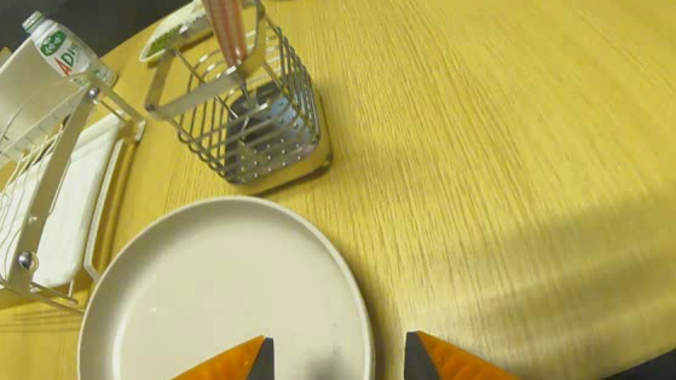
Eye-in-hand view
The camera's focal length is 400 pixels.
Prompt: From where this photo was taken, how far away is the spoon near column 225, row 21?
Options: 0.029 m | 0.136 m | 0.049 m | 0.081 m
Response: 0.136 m

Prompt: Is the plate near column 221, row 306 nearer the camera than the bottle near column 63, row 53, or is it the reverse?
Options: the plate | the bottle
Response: the plate

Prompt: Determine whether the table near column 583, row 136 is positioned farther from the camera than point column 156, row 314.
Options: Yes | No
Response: No

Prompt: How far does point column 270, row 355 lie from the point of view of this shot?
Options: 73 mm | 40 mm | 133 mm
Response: 133 mm

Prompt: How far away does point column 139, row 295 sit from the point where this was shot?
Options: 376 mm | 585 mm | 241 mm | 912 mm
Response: 241 mm

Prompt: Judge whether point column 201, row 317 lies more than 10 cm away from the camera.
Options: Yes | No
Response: Yes

